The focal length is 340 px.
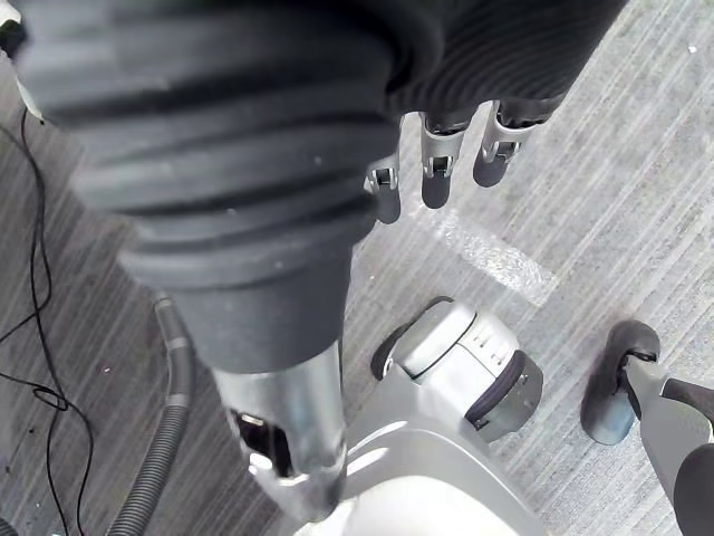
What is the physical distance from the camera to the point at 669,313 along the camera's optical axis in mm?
529

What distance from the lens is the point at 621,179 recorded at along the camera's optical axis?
0.54m

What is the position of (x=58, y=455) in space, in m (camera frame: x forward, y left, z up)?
(0.784, 0.685, -0.410)

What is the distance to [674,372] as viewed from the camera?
0.53 m

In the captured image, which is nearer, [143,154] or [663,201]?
[143,154]

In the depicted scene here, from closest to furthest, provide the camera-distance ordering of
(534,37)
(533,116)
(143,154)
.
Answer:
(143,154) < (534,37) < (533,116)

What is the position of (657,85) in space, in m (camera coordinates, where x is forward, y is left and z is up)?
(0.521, -0.487, 0.309)

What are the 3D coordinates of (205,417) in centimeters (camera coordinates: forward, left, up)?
(70.2, 29.8, -28.3)

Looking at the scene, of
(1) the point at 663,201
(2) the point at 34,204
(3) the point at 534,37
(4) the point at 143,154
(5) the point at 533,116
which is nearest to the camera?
(4) the point at 143,154

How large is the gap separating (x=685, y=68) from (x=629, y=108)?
104 mm

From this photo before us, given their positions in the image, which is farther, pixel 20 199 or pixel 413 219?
pixel 20 199

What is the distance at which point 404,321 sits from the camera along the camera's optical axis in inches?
24.05

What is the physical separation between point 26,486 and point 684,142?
1.53 metres

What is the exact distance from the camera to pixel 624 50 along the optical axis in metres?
0.53

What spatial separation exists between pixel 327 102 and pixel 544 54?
52 millimetres

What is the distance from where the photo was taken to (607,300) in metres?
0.55

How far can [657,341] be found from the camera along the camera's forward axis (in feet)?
1.65

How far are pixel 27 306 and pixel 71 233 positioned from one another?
218 mm

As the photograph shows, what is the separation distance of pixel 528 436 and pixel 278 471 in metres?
0.65

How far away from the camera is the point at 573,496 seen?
566mm

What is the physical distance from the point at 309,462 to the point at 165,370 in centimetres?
77.8

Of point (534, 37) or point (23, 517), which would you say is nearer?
point (534, 37)

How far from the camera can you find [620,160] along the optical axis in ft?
1.76
